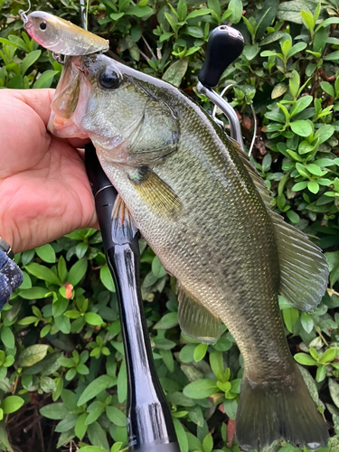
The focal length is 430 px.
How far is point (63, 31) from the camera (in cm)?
29.2
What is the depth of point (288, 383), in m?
0.401
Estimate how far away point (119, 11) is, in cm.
45.8
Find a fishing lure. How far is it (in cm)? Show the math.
Position in the image: (61, 34)
Opposite edges: (20, 16), (106, 51)
Apparent size = √((106 - 20)² + (51 - 16)²) = 93 px
Actual size ≈ 6.4 cm
Distance from the camera = focal length · actual size / apparent size = 430 · 6.4 / 93 = 29.6 cm
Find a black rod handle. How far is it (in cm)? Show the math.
Position in the image: (220, 54)
Opposite edges: (204, 85), (233, 28)
Apparent size = √((233 - 204)² + (85 - 28)²) = 64 px
Actual size ≈ 5.0 cm
Distance from the camera = focal length · actual size / apparent size = 430 · 5.0 / 64 = 33.6 cm
